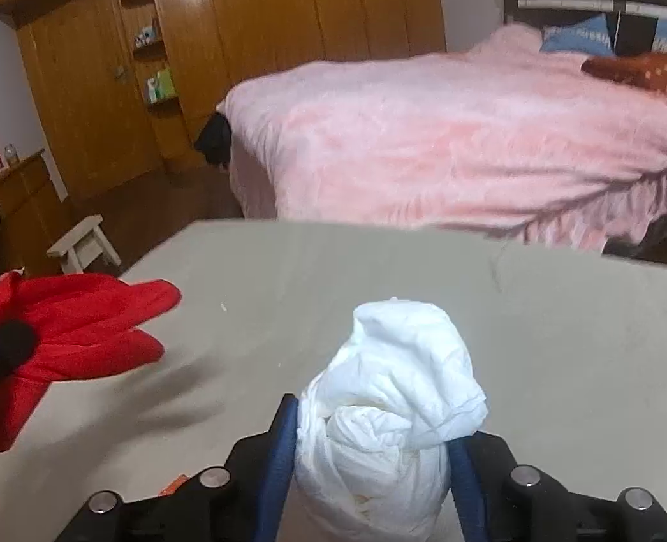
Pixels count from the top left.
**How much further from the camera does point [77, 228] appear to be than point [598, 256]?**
Around 130.6 cm, I think.

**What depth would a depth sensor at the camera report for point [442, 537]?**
Roughly 14.0 cm from the viewpoint.

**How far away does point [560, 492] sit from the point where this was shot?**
I'd estimate 6.1 cm.

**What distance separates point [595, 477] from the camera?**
Close to 14.0 cm.

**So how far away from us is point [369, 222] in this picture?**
Somewhere near 47.7 cm.

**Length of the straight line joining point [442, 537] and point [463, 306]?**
Around 16.3 cm.

